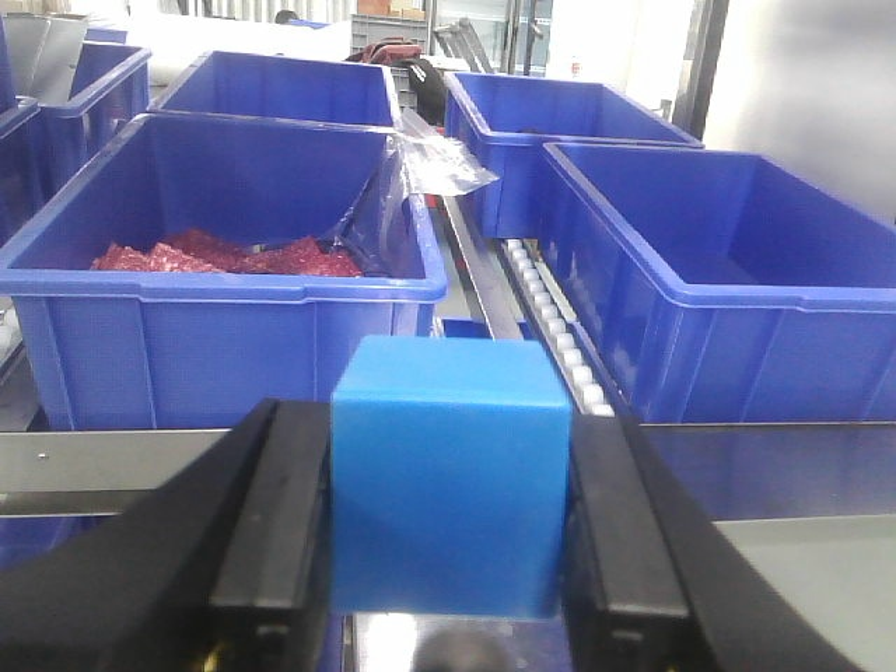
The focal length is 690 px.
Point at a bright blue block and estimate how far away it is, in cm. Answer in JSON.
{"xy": [451, 478], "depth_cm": 9.8}
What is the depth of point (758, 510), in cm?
53.5
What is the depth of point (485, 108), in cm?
140.0
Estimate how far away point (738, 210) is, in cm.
102.2
